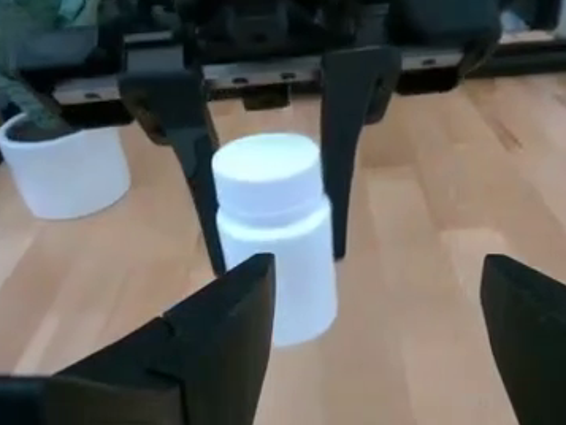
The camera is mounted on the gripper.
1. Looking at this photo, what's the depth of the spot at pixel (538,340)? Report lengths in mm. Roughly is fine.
79
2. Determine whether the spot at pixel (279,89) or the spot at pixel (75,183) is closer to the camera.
spot at pixel (279,89)
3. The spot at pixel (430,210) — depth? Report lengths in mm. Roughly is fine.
413
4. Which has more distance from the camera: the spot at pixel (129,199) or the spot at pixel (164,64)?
spot at pixel (129,199)
